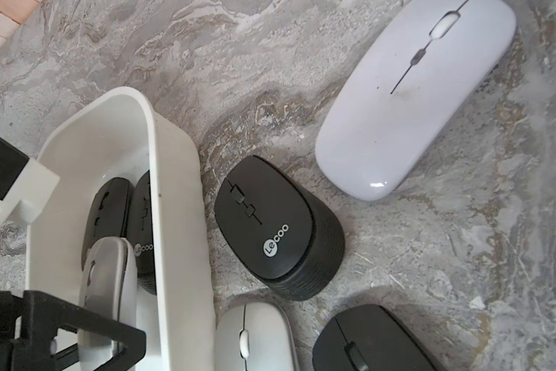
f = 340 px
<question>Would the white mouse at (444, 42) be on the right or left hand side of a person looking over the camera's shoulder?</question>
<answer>right</answer>
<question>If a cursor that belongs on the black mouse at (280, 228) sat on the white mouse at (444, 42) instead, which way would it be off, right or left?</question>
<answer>right</answer>
